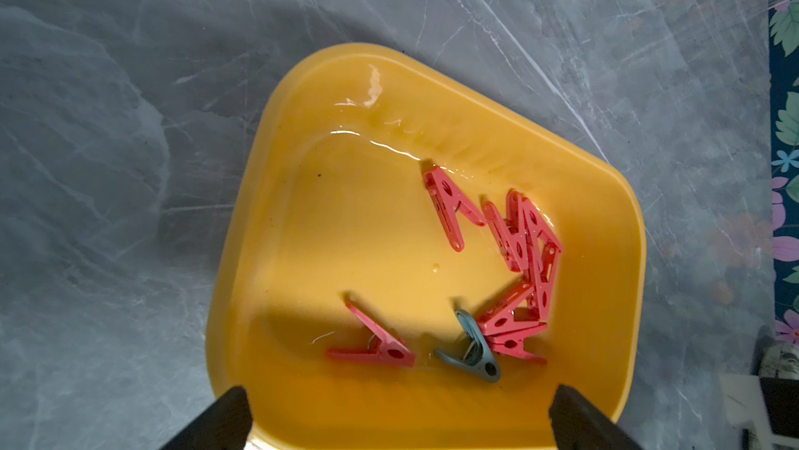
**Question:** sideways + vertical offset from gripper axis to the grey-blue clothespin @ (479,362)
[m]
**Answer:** Right: 0.049 m; down: 0.086 m

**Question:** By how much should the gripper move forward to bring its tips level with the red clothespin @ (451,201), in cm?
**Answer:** 13.3 cm

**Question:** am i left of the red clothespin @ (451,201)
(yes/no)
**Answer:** Yes

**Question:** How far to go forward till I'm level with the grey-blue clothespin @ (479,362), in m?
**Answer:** 0.089 m

